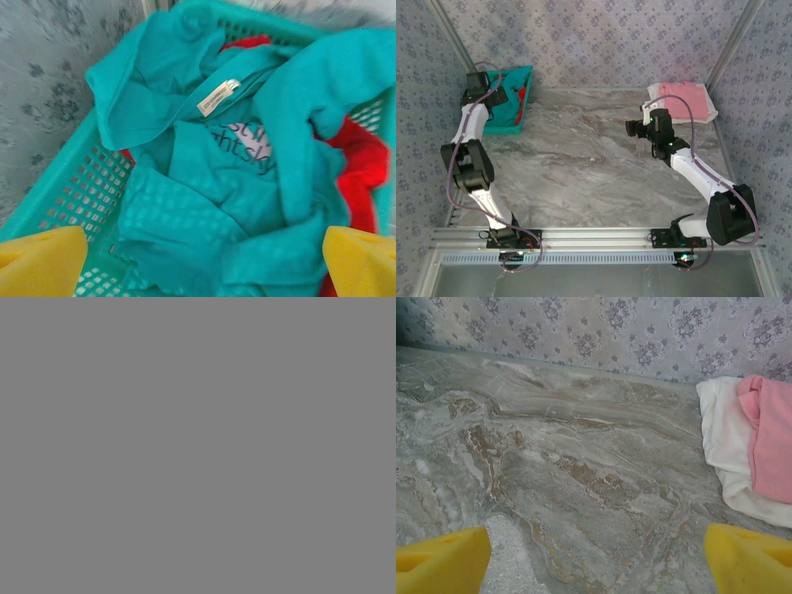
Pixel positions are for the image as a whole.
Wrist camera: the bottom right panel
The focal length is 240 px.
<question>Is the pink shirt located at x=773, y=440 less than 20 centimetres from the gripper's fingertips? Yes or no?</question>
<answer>no</answer>
